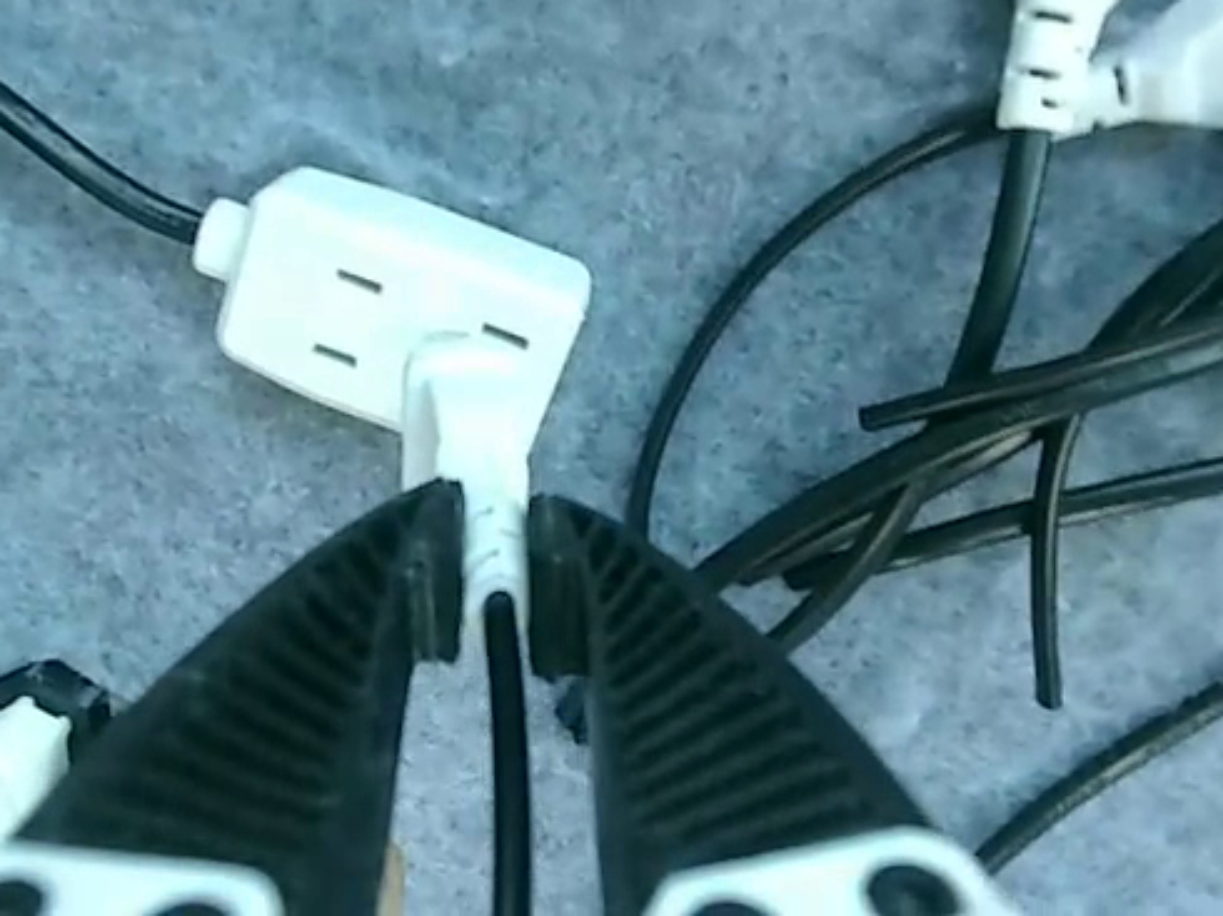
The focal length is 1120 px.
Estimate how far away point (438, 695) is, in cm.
19.1
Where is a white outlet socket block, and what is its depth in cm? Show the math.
Pixel: (340, 268)
Opposite edges: (199, 237), (561, 373)
Span in pixels = sqrt((561 - 199)**2 + (373 - 237)**2) = 387 px
Real span ~ 5.5 cm
Distance from the camera = focal length * real span / span in pixels = 1120 * 5.5 / 387 = 15.9 cm
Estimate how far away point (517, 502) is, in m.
0.13
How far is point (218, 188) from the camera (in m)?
0.17
